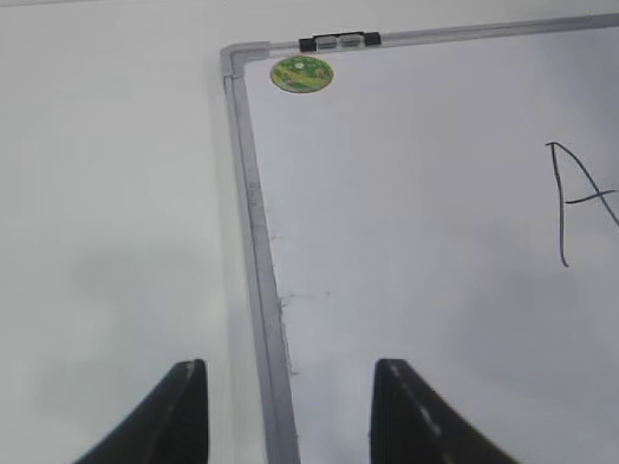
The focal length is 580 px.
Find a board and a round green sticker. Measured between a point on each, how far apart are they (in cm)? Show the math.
Board: at (450, 209), depth ≈ 40.8 cm
Round green sticker: at (300, 73), depth ≈ 50.6 cm
Offset across the image ≈ 16.1 cm
Depth offset = 50.6 - 40.8 = 9.8 cm
Distance = √(offset across the image² + depth offset²) = √(16.1² + 9.8²) = 18.8 cm
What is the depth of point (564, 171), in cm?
42.8
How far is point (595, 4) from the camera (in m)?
0.568
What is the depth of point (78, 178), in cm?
43.4
